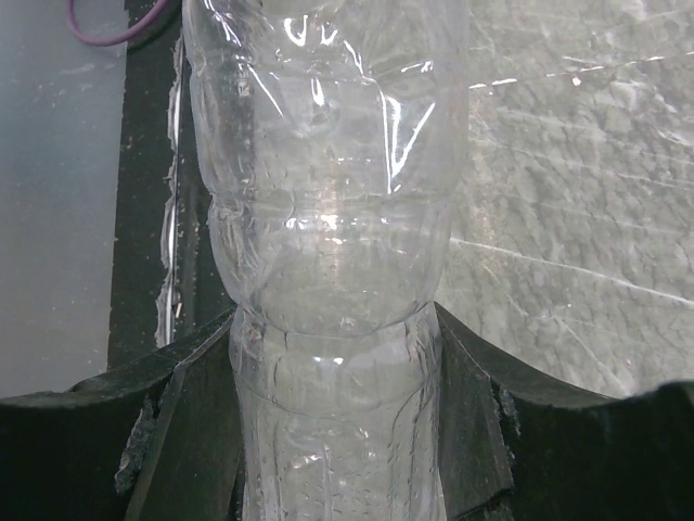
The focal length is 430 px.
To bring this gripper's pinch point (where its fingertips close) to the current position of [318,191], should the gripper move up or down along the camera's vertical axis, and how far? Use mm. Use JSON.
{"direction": "up", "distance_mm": 36}

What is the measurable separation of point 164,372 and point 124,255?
0.979 feet

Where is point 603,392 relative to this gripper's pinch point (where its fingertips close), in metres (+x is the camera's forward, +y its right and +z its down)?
(0.116, 0.161, 0.065)

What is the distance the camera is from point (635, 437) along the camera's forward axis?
0.133 ft

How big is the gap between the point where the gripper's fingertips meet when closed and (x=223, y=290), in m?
0.20

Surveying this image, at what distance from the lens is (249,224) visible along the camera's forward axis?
110 millimetres

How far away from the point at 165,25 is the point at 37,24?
0.479ft

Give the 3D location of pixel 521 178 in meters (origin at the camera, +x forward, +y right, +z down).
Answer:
(0.303, 0.119, -0.057)

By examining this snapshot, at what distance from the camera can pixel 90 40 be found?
398mm

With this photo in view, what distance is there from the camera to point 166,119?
0.36 metres

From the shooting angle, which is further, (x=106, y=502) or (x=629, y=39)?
(x=629, y=39)

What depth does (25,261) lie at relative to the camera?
36.1cm

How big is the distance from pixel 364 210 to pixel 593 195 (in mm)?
244

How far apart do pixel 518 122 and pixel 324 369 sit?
0.27 metres

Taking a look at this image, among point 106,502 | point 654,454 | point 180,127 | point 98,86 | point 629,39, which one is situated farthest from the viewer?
point 98,86

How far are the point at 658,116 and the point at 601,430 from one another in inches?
13.18

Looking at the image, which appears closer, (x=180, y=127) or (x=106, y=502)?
(x=106, y=502)

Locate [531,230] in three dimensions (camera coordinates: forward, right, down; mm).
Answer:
(294, 122, -19)

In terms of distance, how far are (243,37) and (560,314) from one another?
25.6cm

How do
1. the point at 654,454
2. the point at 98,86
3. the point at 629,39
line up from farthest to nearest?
the point at 98,86, the point at 629,39, the point at 654,454

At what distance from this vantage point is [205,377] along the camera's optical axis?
0.10 m

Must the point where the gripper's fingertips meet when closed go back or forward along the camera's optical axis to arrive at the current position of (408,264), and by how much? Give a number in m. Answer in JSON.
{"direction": "back", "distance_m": 0.032}

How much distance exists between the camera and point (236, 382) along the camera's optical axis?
0.12 m

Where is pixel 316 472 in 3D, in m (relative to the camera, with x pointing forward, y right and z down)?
(0.119, -0.011, 0.060)

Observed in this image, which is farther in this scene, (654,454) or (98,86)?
(98,86)

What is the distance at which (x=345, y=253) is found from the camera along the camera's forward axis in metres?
0.11

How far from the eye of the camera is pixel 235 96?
0.341 feet
